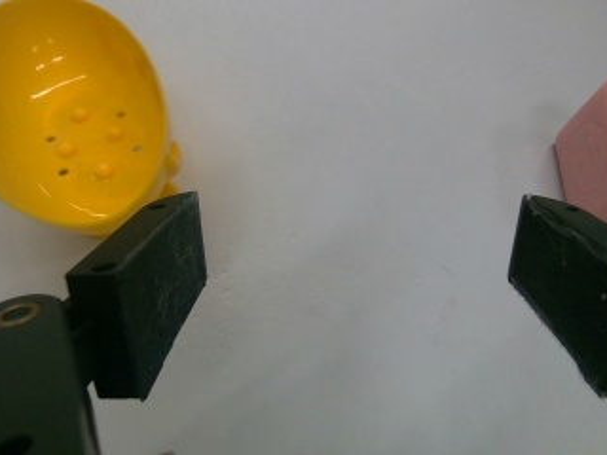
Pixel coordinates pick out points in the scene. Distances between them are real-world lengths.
What's the as-the-crow-flies distance from the point at (73, 127) to the point at (387, 385)? Answer: 18.0 cm.
How much further from the camera does the point at (387, 27) appear to be than the point at (73, 127)? Answer: 9.4 cm.
Is the point at (387, 385) nearer to the point the photo was taken from than the point at (484, 167)? Answer: Yes.
Find the real distance, not the image one, between the point at (423, 344) and the point at (351, 90). Answer: 15.8 cm.
What depth does the camera see the point at (351, 90) at? Answer: 25.3 cm.
Give me the range from the camera to the point at (317, 423). Answer: 15.9 cm.
Next, the distance between the point at (317, 423) and the point at (387, 27). Answer: 26.0 cm.
Say the depth of the point at (423, 344). Answer: 17.7 cm.
